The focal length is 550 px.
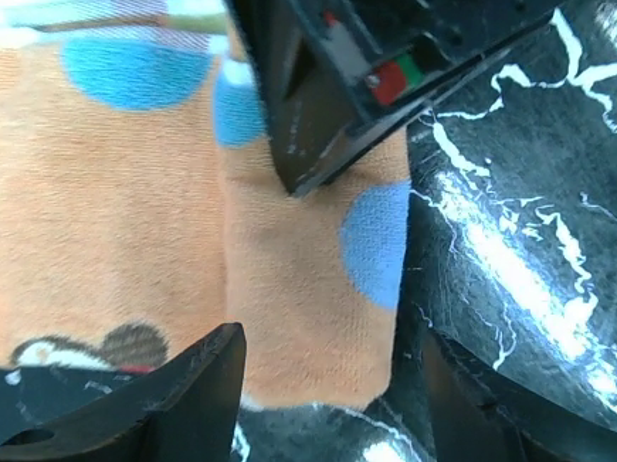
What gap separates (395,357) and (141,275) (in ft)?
0.315

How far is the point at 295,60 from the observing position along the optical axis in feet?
0.408

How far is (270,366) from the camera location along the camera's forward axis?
0.622 ft

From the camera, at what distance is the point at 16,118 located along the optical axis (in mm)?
195

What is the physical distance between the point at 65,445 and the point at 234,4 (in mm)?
108

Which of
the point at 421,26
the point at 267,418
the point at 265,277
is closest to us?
the point at 421,26

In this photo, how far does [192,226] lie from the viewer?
19.3 cm

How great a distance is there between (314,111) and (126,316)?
0.109m

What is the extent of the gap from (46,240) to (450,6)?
0.535 ft

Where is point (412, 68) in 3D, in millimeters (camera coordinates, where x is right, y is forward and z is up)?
(18, 95, 27)

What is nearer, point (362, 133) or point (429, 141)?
point (362, 133)

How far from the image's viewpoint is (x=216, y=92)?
18.3cm

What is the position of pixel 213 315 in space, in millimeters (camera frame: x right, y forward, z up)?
(-33, 196, -30)

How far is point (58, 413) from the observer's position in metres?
0.224

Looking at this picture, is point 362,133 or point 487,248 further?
point 487,248

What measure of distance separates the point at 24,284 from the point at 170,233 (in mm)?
58

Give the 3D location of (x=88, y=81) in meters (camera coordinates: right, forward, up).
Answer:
(-0.072, 0.188, 0.049)

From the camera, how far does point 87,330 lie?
0.659 feet

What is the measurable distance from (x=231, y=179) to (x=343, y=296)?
5.3 cm

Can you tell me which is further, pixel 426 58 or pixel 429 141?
pixel 429 141

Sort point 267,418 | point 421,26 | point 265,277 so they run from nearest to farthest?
point 421,26, point 265,277, point 267,418

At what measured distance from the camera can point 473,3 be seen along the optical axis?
9.6cm

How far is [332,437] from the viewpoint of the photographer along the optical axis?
0.678 feet
